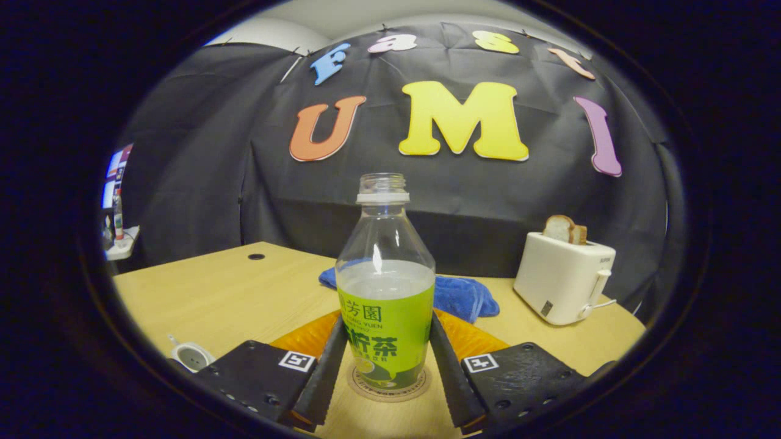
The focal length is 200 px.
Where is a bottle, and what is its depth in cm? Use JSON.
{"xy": [386, 261], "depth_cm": 10.1}
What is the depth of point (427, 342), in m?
0.115
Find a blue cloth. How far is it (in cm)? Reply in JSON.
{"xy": [465, 300], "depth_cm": 26.1}
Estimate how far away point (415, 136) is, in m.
0.476
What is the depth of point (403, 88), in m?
0.482
